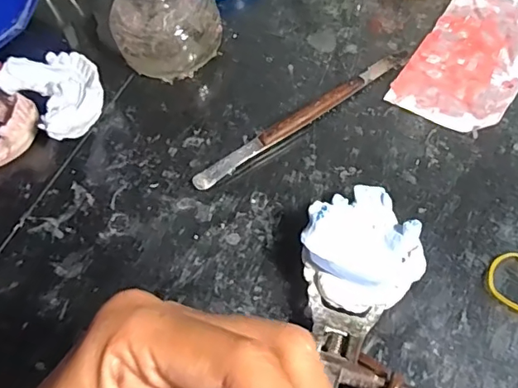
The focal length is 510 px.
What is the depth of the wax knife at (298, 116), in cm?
33.9
